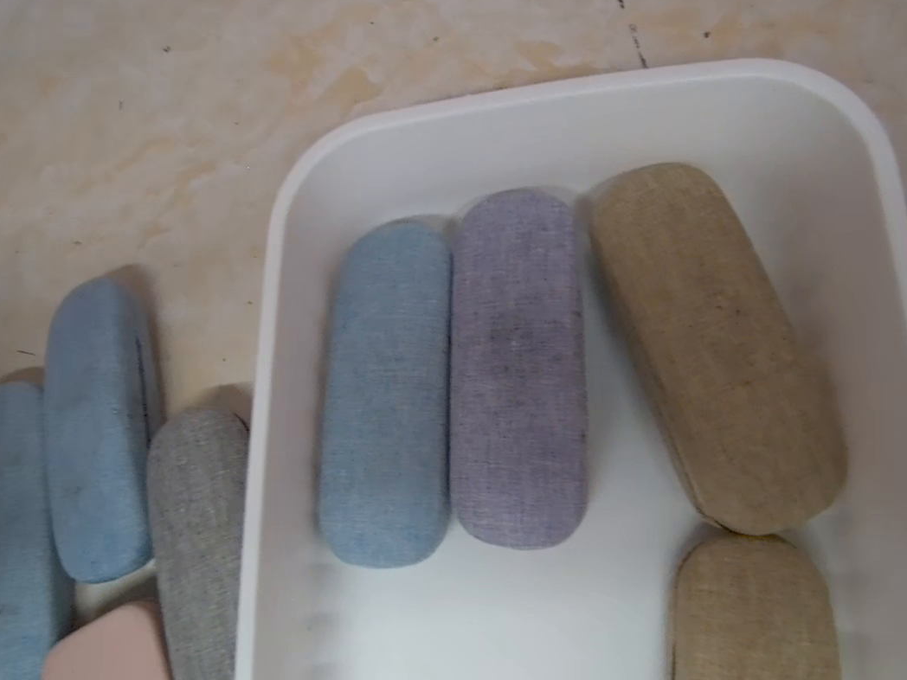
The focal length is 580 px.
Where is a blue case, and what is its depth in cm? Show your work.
Location: (98, 360)
Endpoints: (97, 279), (109, 580)
Apparent size = sqrt((109 - 97)^2 + (580 - 279)^2) = 301 px
Physical size ≈ 16.3 cm
Depth = focal length * physical size / apparent size = 580 * 16.3 / 301 = 31.4 cm
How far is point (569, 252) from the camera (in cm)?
27.5
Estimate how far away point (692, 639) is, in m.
0.235
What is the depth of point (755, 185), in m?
0.271
